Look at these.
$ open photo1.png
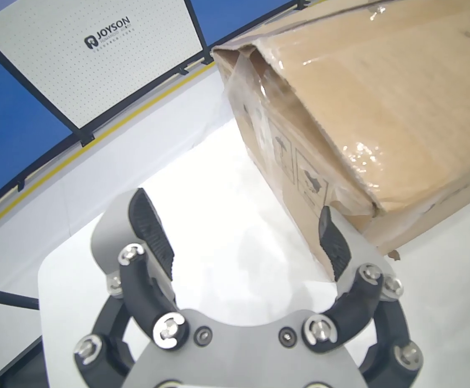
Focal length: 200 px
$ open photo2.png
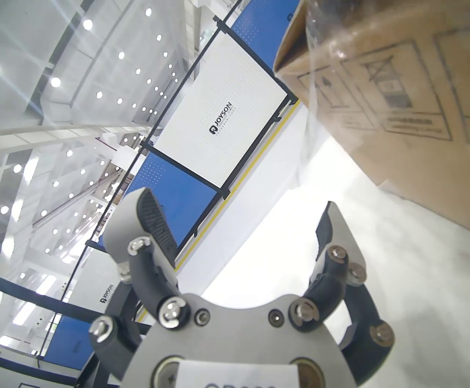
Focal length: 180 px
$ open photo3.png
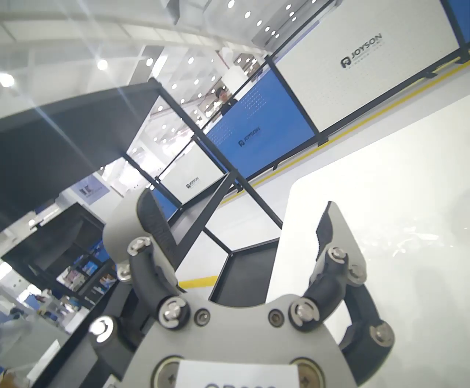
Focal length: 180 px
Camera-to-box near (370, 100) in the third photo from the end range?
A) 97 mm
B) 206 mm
A
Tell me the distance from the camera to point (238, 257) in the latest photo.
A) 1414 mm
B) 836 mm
B
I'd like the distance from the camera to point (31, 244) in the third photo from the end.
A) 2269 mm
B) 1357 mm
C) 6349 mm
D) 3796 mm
B
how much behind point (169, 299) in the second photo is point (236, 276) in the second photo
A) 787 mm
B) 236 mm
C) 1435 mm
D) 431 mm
B
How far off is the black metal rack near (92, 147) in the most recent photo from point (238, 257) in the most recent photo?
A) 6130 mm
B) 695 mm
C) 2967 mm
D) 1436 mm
B
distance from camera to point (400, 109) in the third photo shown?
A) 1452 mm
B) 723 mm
A
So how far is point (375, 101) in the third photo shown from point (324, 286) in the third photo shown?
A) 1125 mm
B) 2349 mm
B
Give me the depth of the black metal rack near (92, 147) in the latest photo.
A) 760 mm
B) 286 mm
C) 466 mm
C
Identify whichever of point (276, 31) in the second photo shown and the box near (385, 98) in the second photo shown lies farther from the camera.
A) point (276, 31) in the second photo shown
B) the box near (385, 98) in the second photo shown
A
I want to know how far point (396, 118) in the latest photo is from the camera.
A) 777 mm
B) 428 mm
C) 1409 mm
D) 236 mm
C
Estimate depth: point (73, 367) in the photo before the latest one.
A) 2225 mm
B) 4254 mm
A
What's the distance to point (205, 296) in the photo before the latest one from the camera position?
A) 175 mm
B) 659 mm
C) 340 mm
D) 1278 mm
C
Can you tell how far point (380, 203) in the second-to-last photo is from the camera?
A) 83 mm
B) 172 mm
B
